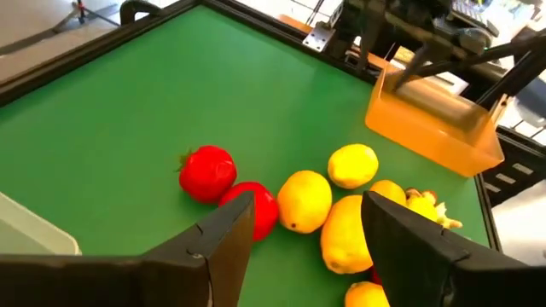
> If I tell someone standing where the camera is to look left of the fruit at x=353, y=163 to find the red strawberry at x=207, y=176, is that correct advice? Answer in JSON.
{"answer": "yes"}
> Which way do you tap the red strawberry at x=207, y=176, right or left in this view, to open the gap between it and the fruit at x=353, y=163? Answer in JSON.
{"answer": "left"}
